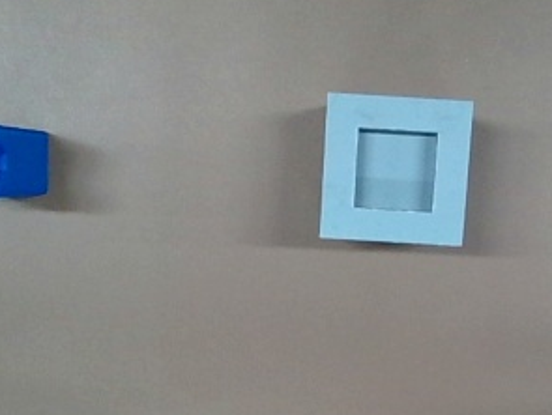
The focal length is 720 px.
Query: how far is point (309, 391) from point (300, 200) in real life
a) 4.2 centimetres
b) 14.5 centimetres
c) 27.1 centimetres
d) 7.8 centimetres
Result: b)
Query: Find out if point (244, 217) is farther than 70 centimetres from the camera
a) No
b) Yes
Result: a)
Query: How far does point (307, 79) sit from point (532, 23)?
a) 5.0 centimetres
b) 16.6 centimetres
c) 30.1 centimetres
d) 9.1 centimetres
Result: b)
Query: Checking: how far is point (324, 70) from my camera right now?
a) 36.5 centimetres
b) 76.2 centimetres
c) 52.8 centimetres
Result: c)
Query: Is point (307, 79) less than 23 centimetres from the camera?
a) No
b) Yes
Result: a)
